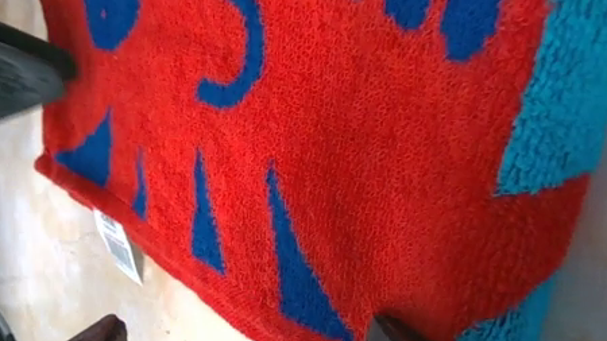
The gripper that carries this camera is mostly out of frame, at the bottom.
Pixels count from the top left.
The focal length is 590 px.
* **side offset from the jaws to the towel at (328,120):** 1.9 centimetres to the right.
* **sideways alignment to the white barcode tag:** 6.5 centimetres to the left.
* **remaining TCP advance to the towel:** 3.3 centimetres.
